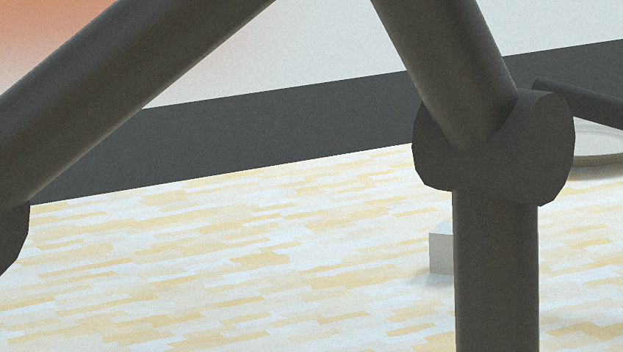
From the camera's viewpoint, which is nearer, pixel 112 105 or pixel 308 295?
pixel 112 105

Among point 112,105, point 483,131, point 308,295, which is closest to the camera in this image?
point 112,105

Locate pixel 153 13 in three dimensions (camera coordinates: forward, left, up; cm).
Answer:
(79.2, 7.5, 7.7)

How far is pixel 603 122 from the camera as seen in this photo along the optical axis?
3.988 ft

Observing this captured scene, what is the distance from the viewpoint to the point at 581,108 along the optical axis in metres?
1.219

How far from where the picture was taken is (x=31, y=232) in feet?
4.658

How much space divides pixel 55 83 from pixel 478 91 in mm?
224

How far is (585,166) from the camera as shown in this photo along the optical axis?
1529 mm

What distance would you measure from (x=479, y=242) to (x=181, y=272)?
16.55 inches

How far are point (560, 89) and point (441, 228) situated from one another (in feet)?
0.459

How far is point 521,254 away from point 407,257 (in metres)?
0.379

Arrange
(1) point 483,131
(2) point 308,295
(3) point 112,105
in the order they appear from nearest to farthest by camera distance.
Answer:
(3) point 112,105
(1) point 483,131
(2) point 308,295

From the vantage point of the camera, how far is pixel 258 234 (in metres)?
1.384

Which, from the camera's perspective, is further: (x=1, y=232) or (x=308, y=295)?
(x=308, y=295)

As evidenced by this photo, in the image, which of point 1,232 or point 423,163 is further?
point 423,163

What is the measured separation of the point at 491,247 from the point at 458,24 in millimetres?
142

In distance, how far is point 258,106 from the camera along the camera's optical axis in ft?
18.892

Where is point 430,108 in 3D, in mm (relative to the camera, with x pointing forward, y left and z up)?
(900, -64, 36)

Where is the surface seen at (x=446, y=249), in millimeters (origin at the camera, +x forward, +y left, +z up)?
(1260, -101, -56)

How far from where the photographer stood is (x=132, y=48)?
79.4 centimetres

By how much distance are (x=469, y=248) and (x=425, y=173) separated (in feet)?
0.161

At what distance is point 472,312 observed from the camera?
94.4 cm

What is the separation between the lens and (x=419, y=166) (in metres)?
0.935
